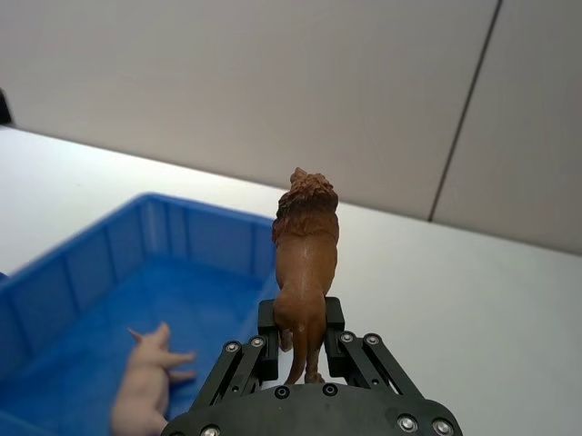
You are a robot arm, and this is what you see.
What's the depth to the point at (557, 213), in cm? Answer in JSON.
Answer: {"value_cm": 46.5}
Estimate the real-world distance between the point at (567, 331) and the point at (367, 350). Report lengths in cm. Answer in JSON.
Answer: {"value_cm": 33.9}
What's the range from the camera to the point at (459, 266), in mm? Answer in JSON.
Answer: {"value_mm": 435}
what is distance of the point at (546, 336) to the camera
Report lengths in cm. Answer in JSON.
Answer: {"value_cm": 34.8}
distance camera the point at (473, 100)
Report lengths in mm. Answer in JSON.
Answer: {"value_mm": 439}
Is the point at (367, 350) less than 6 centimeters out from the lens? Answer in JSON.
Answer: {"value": false}
